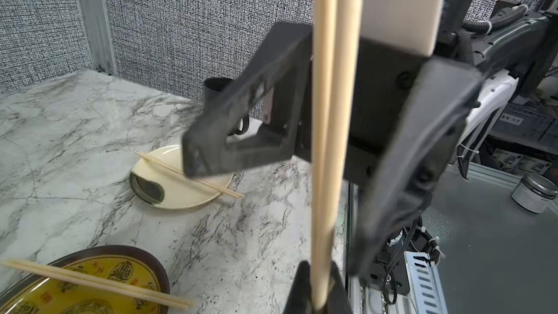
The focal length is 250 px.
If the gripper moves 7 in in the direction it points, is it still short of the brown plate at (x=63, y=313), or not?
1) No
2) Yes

1

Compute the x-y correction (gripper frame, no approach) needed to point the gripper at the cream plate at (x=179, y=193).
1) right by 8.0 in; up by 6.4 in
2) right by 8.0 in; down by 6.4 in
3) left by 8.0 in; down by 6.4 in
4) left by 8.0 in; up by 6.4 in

3

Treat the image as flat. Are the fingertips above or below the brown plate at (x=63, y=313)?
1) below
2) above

2

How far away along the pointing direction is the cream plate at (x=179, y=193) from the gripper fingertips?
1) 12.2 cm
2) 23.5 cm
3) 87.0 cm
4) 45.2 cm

2

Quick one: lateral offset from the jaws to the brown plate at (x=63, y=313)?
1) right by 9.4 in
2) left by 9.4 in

2

